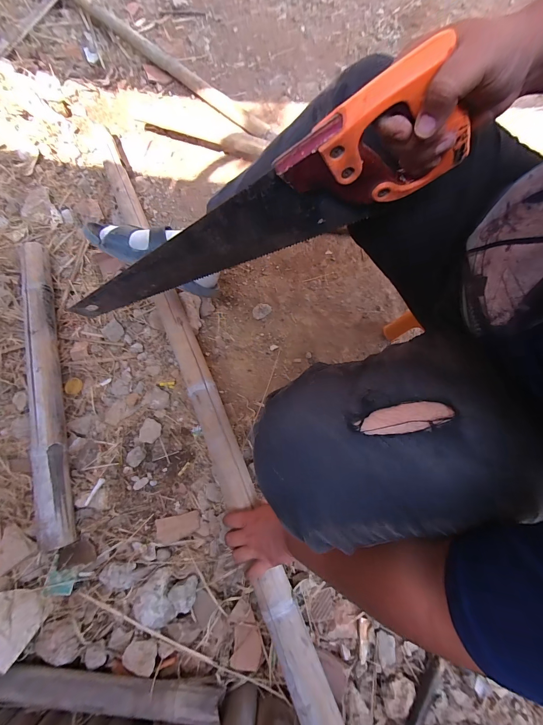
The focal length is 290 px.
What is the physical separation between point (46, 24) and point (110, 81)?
43.4cm

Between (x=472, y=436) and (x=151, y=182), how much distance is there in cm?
103.9

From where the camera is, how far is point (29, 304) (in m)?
0.698

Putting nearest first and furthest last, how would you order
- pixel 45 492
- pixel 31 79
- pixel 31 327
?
1. pixel 45 492
2. pixel 31 327
3. pixel 31 79

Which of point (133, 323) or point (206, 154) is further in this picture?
point (206, 154)

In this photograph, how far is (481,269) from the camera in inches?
10.49

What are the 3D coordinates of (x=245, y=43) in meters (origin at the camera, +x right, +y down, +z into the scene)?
(-0.097, -1.167, 1.070)

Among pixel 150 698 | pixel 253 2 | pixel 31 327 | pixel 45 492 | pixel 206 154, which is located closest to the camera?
pixel 150 698

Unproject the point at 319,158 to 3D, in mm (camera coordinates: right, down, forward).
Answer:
(43, -182, 261)

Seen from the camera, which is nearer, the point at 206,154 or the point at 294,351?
the point at 294,351

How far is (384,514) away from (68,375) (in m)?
0.780

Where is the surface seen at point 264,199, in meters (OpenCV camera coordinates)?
(-0.008, -0.170, 0.305)

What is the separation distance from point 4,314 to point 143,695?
88.9 cm

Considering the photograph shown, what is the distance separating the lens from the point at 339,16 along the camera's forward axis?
1089mm

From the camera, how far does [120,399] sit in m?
0.709

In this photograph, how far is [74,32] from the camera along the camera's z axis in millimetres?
1131

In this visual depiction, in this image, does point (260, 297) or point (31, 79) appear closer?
point (260, 297)

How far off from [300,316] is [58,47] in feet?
4.633

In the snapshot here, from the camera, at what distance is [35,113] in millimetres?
985

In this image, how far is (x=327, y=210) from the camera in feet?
1.073

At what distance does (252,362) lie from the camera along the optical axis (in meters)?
0.742

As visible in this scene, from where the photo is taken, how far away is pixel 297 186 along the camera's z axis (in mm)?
288

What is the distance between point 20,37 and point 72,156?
58.1cm
